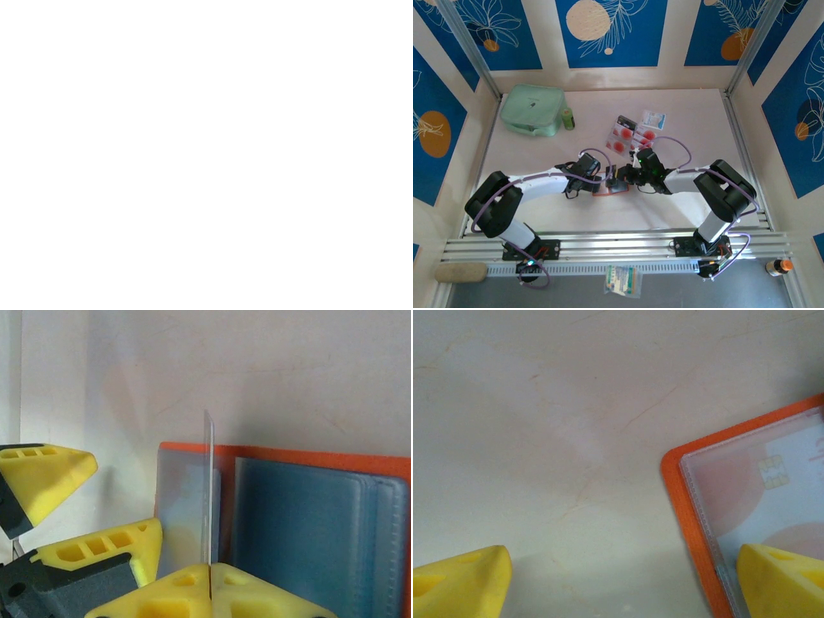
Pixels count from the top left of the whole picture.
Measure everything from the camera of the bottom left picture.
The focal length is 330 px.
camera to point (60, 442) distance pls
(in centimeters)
36.2 cm or so.
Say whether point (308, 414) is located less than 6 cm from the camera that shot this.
No.
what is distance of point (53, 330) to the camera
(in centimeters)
Depth: 38.0 cm.
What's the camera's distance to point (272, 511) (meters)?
It's about 0.116 m away.
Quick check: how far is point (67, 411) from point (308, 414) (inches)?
That's roughly 11.5 in.
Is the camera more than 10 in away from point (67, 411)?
Yes.
